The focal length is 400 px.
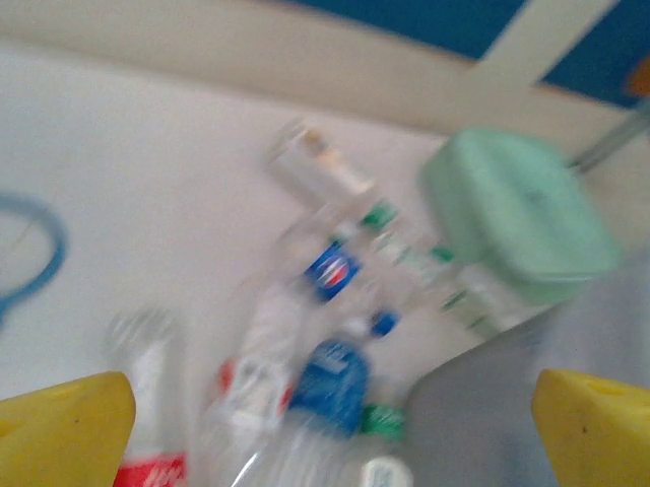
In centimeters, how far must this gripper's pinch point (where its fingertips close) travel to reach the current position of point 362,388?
28.4

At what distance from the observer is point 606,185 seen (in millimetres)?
821

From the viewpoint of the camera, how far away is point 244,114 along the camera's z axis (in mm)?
554

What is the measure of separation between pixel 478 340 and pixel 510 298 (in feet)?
0.220

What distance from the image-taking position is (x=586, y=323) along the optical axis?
0.219 metres

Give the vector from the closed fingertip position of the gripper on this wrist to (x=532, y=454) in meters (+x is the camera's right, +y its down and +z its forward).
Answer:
(0.121, 0.090, 0.140)

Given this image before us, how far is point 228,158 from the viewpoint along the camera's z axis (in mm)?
503

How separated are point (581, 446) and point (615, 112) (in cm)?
91.6

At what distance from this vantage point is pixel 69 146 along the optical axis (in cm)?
43.2

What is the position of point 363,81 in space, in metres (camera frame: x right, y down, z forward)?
(0.059, -0.252, 0.623)

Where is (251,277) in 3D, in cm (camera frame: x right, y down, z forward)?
(-8.0, 3.7, 43.4)

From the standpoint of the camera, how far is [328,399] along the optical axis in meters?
0.338

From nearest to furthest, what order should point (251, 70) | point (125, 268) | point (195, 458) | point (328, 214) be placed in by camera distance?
point (195, 458) < point (125, 268) < point (328, 214) < point (251, 70)

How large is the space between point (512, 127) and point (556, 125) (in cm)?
9.4

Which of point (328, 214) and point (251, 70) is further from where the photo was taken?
point (251, 70)

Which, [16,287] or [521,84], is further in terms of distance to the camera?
[521,84]

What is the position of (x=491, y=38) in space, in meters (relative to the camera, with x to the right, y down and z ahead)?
(0.245, -0.304, 0.586)

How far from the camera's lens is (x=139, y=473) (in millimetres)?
265

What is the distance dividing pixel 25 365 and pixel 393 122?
616 millimetres

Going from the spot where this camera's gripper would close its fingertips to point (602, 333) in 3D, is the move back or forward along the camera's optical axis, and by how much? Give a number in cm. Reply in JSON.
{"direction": "forward", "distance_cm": 11.4}

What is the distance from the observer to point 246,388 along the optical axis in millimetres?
316

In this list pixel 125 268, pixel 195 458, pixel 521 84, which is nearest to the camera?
pixel 195 458

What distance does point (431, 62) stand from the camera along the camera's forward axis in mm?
611

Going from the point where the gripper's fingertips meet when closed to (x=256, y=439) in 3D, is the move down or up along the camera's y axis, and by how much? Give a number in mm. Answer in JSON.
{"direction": "down", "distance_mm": 118}

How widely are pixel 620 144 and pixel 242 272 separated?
0.810m

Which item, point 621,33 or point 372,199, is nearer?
point 372,199

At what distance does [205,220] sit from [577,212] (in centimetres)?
52.0
